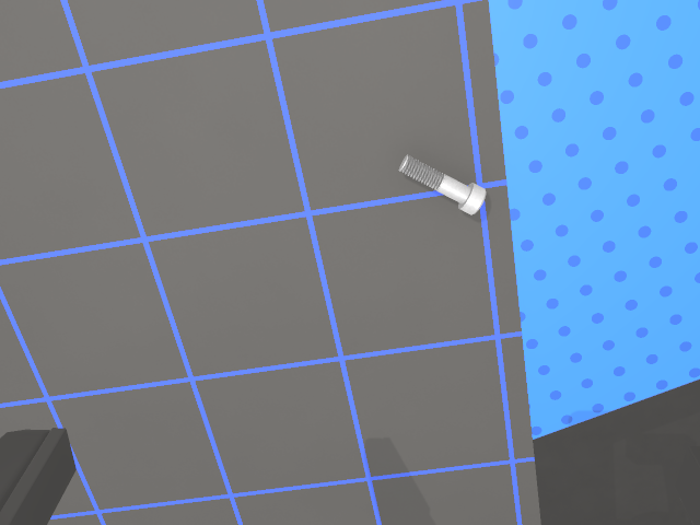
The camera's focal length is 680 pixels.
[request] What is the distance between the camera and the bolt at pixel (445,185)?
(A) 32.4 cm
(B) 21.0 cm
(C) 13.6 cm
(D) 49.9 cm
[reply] B
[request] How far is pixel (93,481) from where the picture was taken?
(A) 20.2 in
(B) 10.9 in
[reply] B
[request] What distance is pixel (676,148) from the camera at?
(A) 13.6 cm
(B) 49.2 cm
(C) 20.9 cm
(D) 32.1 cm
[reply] C
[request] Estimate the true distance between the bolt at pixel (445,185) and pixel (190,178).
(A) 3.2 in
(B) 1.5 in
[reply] A
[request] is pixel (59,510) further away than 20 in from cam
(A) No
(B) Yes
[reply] A
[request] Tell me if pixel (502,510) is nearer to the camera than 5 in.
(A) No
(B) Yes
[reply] A
